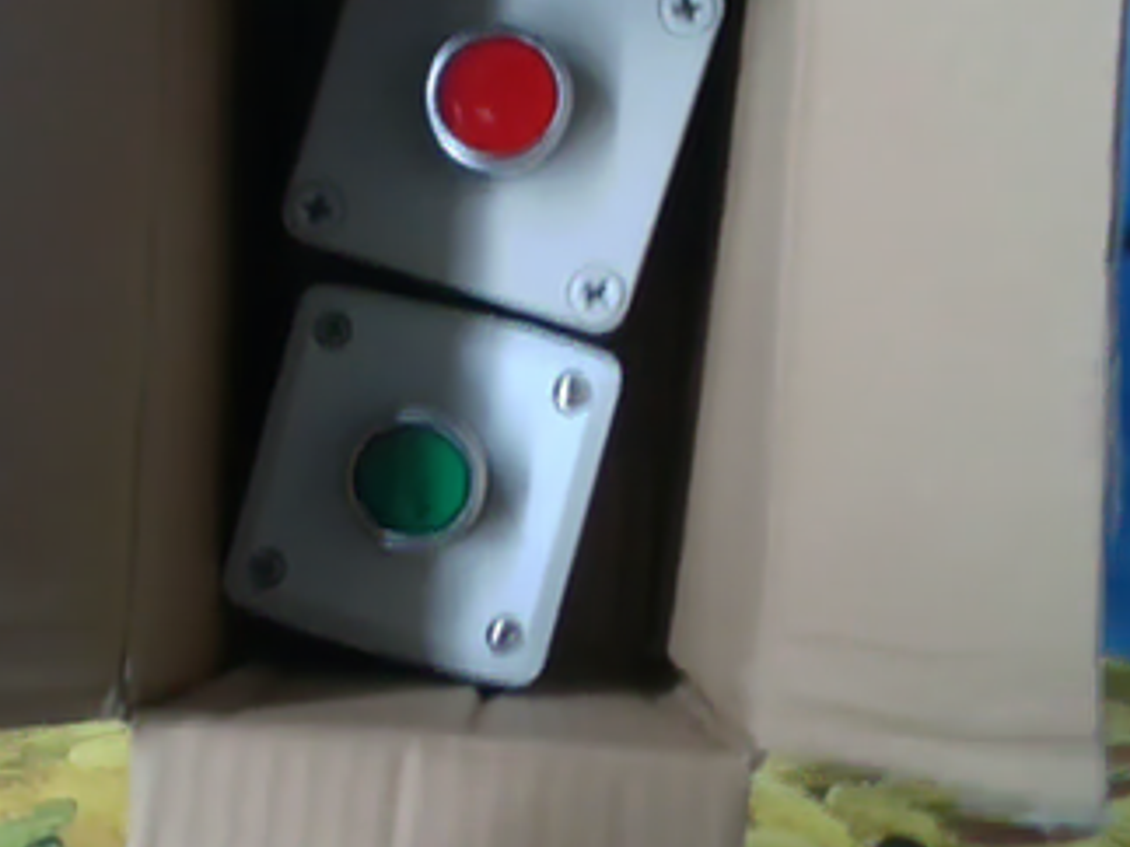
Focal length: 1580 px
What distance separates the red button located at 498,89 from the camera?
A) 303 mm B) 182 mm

A

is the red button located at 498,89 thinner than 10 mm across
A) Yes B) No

B

